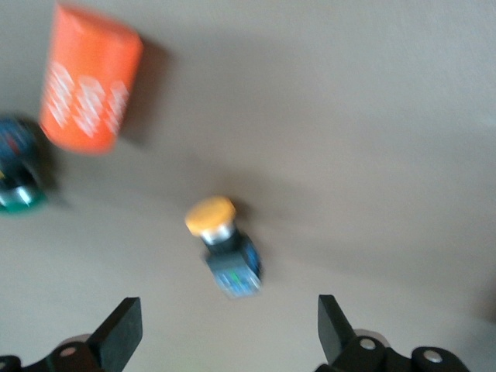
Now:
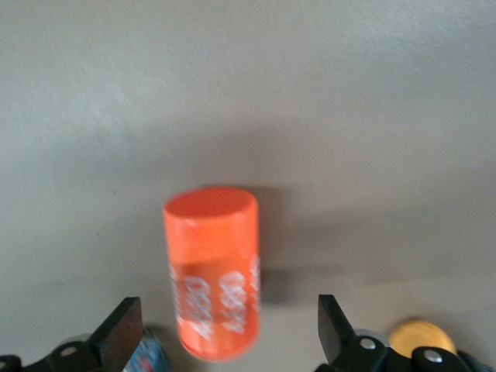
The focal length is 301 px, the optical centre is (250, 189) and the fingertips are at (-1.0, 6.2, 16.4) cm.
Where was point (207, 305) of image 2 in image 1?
[65, 94]
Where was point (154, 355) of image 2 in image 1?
[24, 142]
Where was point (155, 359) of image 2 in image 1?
[25, 147]
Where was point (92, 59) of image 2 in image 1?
out of view
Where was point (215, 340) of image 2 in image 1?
[67, 131]
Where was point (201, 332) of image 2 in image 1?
[56, 117]
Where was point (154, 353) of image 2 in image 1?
[25, 141]
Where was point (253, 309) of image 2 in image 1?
[106, 126]
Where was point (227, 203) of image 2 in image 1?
[109, 28]
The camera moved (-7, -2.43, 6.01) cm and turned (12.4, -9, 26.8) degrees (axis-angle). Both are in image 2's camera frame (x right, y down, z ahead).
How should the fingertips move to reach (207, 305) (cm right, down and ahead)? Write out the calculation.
Match in image 1: (65, 94)
Lens distortion: small
Corrected for the turn = (65, 94) rotated by (-12.4, 9, -26.8) degrees = (120, 238)
Disparity in x = 120 - 207 = -87 px
Pixels from centre = 120 - 250 = -130 px
Depth = (focal length · move right - pixels from centre · move ahead) / disparity = (301 · (-7) - (-130) · 6.01) / (-87) = (-2107 - (-781.3)) / (-87) = -1325.7 / (-87) = 15.2 cm
Right of the camera = (x - centre x) · depth / focal length = (207 - 250) · 15.2 / 301 = -2.2 cm
Down from the camera = (y - centre y) · depth / focal length = (305 - 189) · 15.2 / 301 = 5.9 cm
From the fingertips = (right, down, depth) - fingertips = (-2.2, 5.9, 15.2) - (-1.0, 6.2, 16.4) = (-1.2, -0.3, -1.2) cm
Would the fingertips close on that exact spot? yes
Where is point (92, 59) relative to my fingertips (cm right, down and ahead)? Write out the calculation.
Match in image 1: out of view, so can't triangulate
Depth by eye ≈ 15.4 cm
Right of the camera = (x - centre x) · depth / focal length = (92 - 250) · 15.4 / 301 = -8.1 cm
Down from the camera = (y - centre y) · depth / focal length = (59 - 189) · 15.4 / 301 = -6.7 cm
From the fingertips = (right, down, depth) - fingertips = (-8.1, -6.7, 15.4) - (-1.0, 6.2, 16.4) = (-7.1, -12.9, -1.0) cm
Would the fingertips close on that exact spot? no
